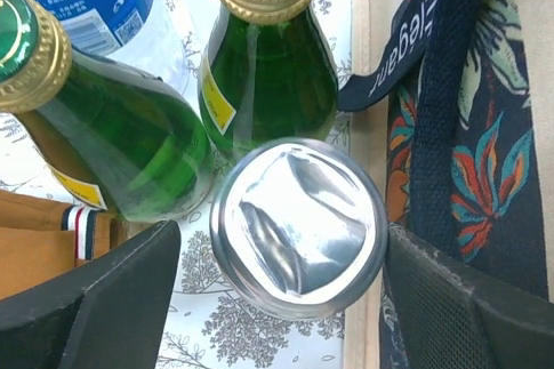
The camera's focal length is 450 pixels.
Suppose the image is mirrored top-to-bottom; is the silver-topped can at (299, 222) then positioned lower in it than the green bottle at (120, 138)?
no

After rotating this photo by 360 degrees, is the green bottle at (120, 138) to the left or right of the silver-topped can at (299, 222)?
left

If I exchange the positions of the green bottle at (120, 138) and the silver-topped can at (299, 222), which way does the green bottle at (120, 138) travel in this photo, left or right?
right

